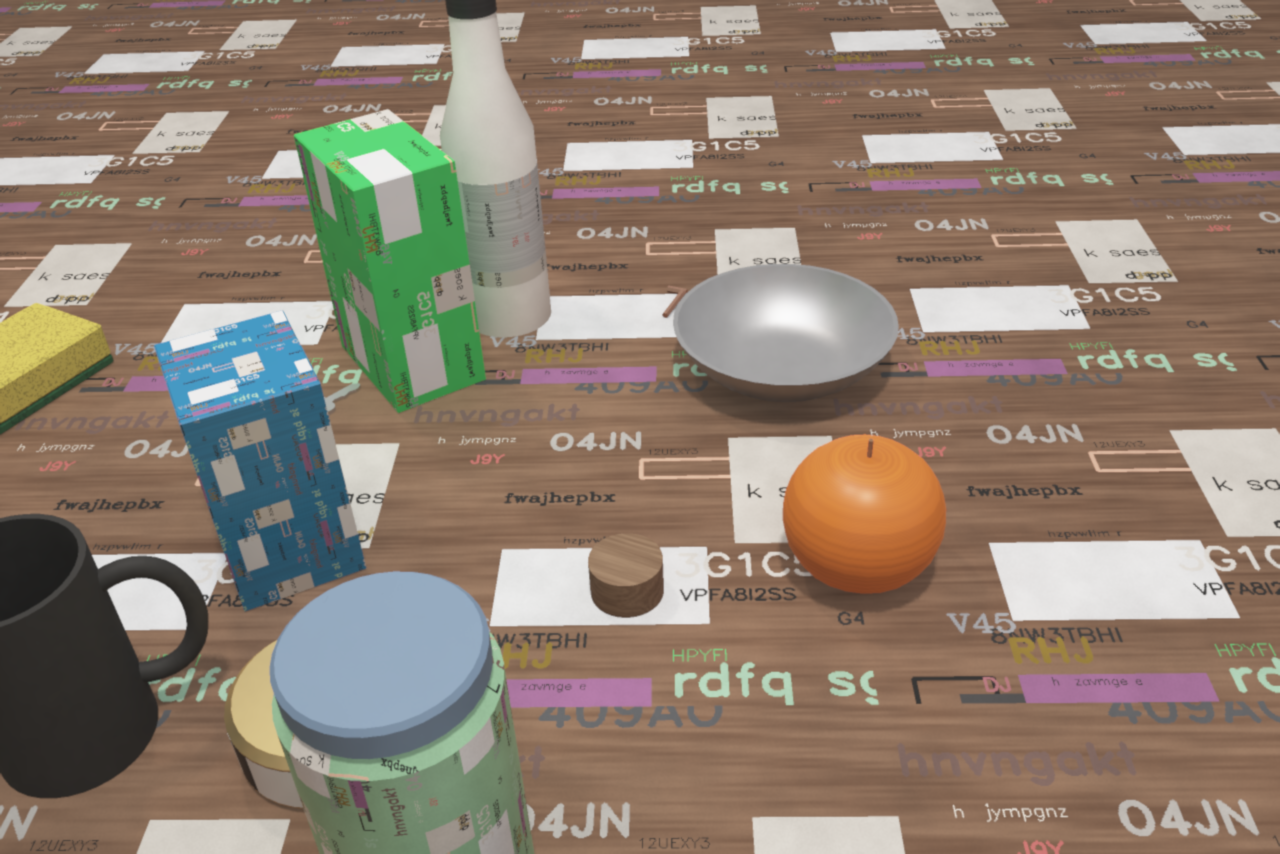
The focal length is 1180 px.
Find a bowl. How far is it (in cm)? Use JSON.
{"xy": [785, 330], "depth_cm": 79.9}
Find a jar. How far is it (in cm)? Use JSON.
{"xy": [399, 721], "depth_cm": 37.6}
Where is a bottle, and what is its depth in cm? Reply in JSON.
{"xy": [495, 176], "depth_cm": 74.2}
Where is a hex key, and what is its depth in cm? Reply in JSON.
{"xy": [675, 300], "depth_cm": 83.6}
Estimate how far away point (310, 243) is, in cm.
93.2
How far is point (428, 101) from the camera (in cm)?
115.3
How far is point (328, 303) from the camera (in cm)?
85.9
